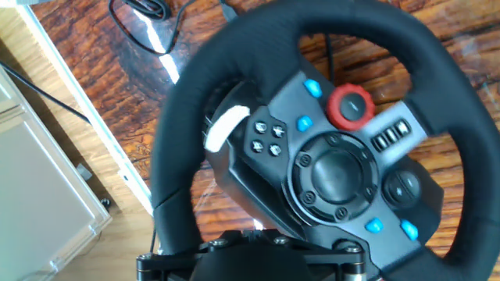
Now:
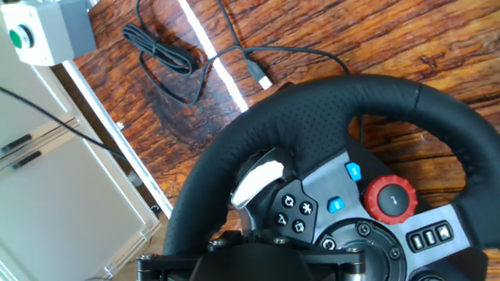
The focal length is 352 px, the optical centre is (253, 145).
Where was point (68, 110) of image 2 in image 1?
[11, 96]
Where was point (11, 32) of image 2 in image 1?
out of view
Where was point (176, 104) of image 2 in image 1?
[146, 57]
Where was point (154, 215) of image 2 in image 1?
[104, 209]
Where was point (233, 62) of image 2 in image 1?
[209, 8]
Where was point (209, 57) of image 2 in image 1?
[183, 3]
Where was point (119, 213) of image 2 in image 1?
[67, 207]
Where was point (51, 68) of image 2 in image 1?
out of view
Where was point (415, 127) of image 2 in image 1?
[378, 70]
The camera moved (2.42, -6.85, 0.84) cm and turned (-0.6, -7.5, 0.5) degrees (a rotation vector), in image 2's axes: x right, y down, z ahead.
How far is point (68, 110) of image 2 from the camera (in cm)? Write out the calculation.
Same point in image 1: (11, 96)
Lens distortion: small
With the camera's turn undone = (11, 96) rotated by (0.6, 7.5, -0.5) degrees = (73, 98)
Shift in y = 98 - 110 = -12 px
Pixels from centre = 98 - 145 = -47 px
Depth = (focal length * move down - pixels from centre * move ahead) / shift = (352 * (-6.85) - (-47) * 0.84) / (-12) = (-2411.2 - (-39.48)) / (-12) = -2371.72 / (-12) = 197.6 cm
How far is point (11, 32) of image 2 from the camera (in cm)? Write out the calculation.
Same point in image 1: out of view, so can't triangulate
Estimated depth: about 44.1 cm
